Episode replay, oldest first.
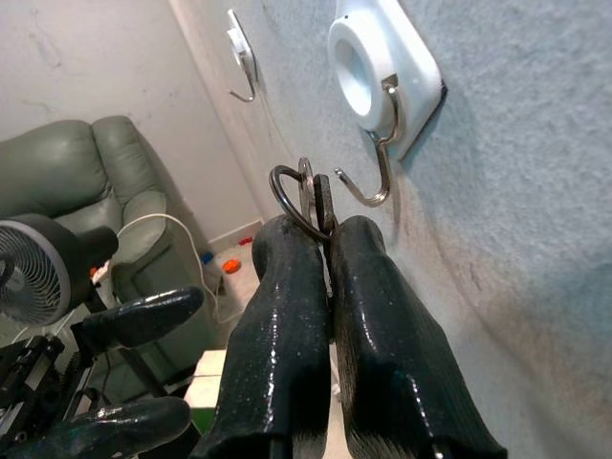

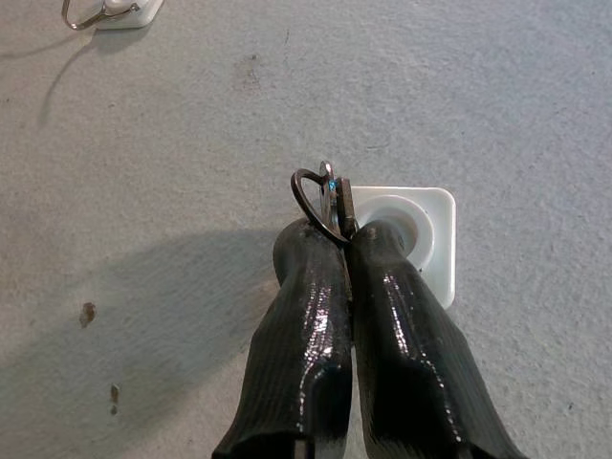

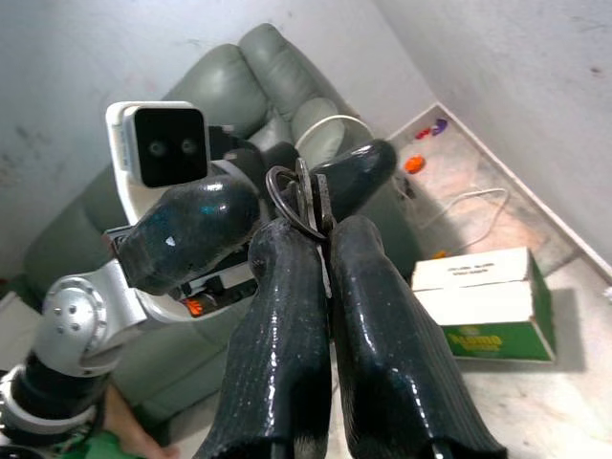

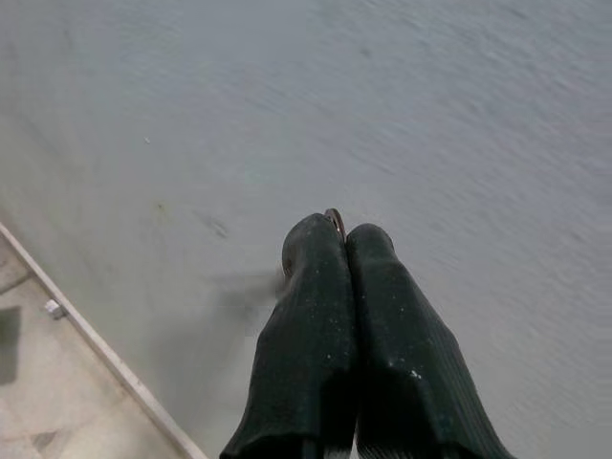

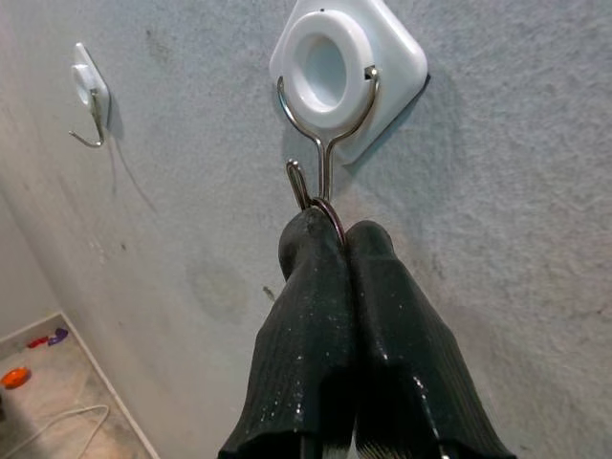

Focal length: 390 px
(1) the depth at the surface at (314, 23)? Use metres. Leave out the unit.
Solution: 0.105
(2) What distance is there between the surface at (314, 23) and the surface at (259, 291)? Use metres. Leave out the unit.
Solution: 0.136
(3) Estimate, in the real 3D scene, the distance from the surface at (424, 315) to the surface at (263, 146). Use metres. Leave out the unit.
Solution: 0.106
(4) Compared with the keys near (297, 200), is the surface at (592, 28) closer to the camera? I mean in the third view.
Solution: no
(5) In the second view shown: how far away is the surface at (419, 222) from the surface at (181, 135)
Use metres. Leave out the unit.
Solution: 0.119
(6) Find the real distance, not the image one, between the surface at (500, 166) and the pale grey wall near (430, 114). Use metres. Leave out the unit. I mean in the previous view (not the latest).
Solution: 0.026
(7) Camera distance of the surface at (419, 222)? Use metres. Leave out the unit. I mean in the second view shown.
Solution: 0.125
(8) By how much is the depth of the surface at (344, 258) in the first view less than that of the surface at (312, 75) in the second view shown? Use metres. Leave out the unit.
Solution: 0.096
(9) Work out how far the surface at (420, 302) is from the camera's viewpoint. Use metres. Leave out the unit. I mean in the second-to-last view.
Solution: 0.067
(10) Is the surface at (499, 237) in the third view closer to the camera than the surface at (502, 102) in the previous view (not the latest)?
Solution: no
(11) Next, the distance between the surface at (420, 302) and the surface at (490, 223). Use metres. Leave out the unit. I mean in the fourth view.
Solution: 0.071
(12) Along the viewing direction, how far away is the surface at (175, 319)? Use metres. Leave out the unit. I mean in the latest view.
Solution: 0.345
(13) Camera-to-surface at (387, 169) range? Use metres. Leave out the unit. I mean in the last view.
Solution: 0.113
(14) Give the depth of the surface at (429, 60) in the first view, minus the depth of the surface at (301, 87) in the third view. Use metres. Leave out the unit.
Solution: -1.052
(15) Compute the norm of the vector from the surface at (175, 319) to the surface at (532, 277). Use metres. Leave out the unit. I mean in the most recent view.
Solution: 0.313
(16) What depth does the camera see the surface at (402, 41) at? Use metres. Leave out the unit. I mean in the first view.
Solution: 0.089
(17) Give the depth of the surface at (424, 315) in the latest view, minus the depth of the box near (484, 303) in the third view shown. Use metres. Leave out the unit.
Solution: -0.737
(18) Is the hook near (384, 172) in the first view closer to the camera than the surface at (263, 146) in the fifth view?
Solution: yes
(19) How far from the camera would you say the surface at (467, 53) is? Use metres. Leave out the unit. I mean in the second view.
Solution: 0.161
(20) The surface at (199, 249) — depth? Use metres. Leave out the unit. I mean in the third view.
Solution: 0.123
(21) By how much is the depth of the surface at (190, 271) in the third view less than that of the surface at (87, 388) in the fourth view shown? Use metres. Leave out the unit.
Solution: 0.646
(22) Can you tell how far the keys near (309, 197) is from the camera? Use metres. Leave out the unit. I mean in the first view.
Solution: 0.110
